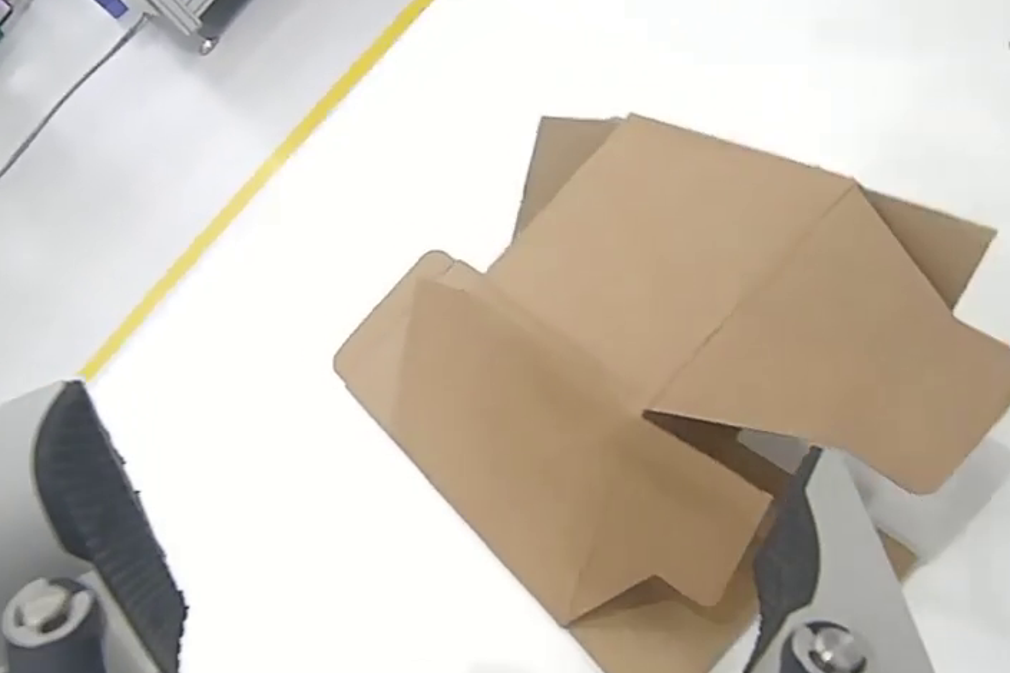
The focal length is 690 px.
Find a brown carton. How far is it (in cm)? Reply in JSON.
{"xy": [684, 289], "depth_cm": 17.5}
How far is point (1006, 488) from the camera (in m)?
0.166
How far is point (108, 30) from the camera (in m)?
3.583
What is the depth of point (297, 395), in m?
0.347
